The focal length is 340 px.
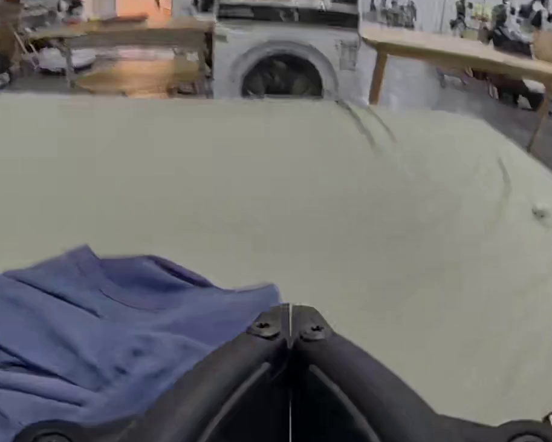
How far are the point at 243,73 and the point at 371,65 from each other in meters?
0.552

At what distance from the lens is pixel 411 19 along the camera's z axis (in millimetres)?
6583

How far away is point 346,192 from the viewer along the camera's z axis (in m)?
0.562

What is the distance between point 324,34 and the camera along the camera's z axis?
1.203m

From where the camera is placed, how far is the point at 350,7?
3.835ft

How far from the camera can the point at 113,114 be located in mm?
804

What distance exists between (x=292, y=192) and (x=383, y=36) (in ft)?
3.923

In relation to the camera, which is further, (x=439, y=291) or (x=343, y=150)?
(x=343, y=150)

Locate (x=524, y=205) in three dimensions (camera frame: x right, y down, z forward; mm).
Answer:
(475, -10, 551)

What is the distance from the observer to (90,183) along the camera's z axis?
20.94 inches

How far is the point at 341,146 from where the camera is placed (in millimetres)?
711

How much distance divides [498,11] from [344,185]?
547.1 centimetres

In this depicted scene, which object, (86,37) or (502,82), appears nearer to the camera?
(86,37)

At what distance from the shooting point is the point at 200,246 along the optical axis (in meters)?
0.438

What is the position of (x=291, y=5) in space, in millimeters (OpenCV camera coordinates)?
(54, -819, 1141)

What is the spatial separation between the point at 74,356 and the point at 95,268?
0.348 feet

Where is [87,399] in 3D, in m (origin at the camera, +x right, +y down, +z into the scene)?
(-0.160, 0.160, 0.248)

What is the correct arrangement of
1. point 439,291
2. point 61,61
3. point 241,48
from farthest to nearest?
point 61,61, point 241,48, point 439,291

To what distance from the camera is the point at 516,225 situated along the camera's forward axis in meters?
0.502

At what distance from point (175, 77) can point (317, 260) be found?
5.152 ft

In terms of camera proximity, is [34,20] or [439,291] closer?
[439,291]

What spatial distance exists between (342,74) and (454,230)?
1036 mm

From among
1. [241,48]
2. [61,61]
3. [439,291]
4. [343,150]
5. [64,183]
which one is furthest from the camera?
[61,61]
